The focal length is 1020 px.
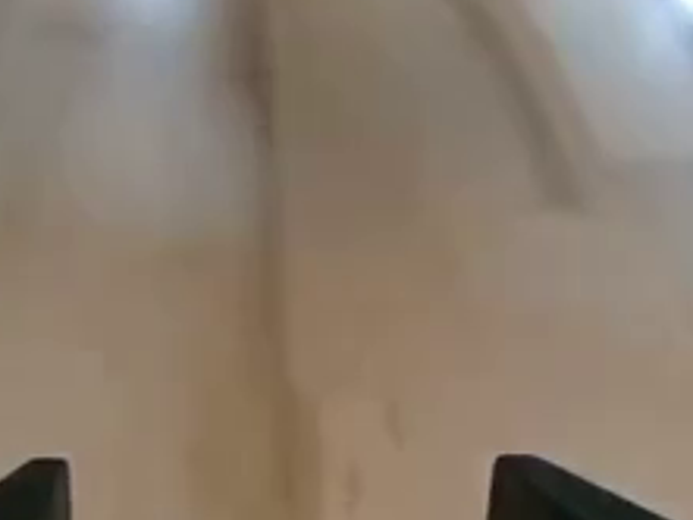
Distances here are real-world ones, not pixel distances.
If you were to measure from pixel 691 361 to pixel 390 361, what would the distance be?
0.07 metres

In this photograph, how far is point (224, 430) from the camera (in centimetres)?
20.8

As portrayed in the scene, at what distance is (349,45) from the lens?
13.78 inches

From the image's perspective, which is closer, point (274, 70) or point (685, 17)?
point (274, 70)

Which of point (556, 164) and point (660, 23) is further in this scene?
point (660, 23)

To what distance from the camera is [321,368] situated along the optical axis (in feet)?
0.74

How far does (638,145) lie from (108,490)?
18.9cm

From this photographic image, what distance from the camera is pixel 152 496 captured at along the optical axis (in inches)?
7.57

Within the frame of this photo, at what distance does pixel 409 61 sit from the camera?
0.34 m

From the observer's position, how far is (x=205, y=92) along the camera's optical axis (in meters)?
0.32

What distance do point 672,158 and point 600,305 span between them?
0.244ft

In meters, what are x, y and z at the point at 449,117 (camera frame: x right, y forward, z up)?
(0.030, 0.315, 0.042)

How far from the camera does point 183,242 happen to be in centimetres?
25.7

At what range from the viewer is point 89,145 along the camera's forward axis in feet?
0.95

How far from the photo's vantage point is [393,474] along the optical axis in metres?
0.20

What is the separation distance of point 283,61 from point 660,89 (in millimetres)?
118

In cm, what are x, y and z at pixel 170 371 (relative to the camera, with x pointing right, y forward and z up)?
(-3.9, 22.1, -2.5)

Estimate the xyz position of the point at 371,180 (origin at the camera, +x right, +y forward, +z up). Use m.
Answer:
(0.006, 0.286, 0.022)

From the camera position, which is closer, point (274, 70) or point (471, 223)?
point (471, 223)

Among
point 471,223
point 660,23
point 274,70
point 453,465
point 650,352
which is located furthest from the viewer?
point 660,23

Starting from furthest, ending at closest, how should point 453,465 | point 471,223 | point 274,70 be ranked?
point 274,70 > point 471,223 > point 453,465

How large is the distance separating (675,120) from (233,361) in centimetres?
16.8

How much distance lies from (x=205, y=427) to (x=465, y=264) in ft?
0.27
